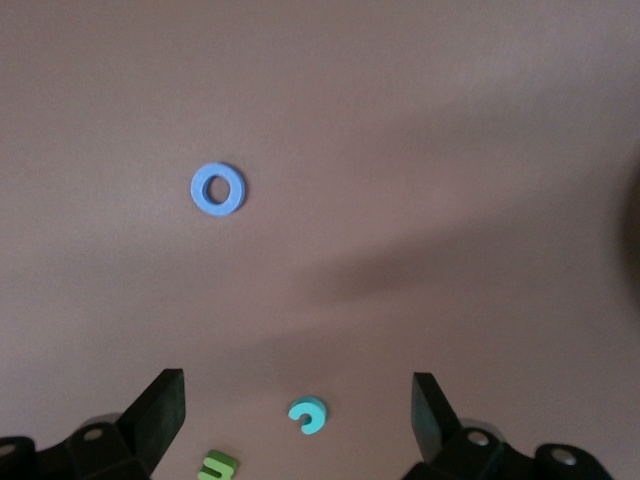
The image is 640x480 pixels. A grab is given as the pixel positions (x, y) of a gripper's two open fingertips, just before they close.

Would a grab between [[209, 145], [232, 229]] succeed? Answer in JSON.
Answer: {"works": true}

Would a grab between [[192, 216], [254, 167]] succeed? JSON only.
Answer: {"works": true}

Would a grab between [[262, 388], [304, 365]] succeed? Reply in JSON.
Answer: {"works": false, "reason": "misses"}

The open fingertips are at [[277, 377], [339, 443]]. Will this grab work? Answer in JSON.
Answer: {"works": true}

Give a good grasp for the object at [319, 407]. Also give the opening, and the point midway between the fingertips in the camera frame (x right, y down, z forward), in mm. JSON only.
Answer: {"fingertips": [[275, 403], [340, 416]], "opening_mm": 47, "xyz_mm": [-11, 118, 274]}

